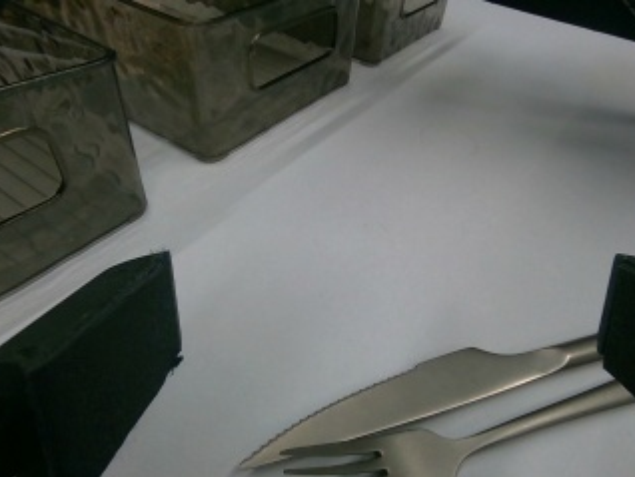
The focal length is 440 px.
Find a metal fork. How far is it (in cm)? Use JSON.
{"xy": [416, 454], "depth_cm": 14.9}
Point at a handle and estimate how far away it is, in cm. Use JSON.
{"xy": [610, 396], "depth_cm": 17.2}
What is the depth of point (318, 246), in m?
0.213
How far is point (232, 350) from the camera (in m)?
0.169
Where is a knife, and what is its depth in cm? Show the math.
Location: (468, 374)
Edges: (407, 371), (423, 418)
Size in the image = √((423 - 407)² + (418 - 371)²) = 50 px
Physical size ≈ 1.8 cm
Distance = focal length × physical size / size in the image = 440 × 1.8 / 50 = 15.8 cm
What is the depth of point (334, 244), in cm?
21.6
